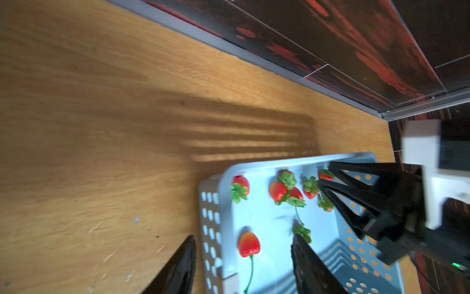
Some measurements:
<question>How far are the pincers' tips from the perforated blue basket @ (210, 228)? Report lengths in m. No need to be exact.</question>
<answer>The fingertips are 0.07 metres from the perforated blue basket @ (210, 228).</answer>
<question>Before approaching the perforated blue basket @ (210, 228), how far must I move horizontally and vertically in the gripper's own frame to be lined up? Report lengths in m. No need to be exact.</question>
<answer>To line the gripper up with the perforated blue basket @ (210, 228) in its own frame, it should move 0.03 metres to the left and 0.05 metres down.</answer>
